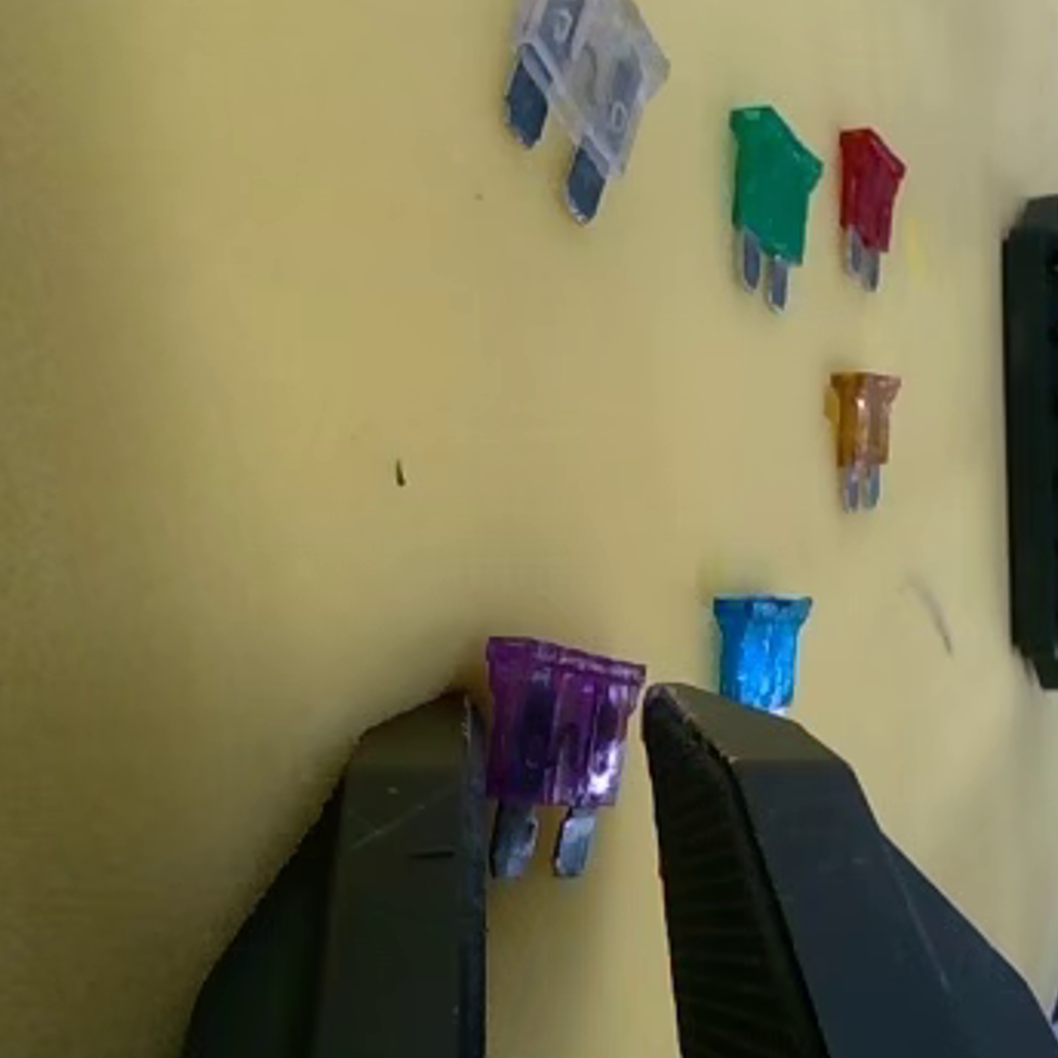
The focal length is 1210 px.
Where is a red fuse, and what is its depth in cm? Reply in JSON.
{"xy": [868, 167], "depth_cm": 17.2}
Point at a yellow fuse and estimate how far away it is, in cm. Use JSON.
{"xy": [862, 398], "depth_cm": 16.8}
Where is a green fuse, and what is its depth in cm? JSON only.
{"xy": [779, 173], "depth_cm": 14.2}
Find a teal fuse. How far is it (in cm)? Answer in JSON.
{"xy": [761, 622], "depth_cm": 13.4}
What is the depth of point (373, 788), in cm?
7.8
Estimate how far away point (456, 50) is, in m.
0.094
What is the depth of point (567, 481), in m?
0.108
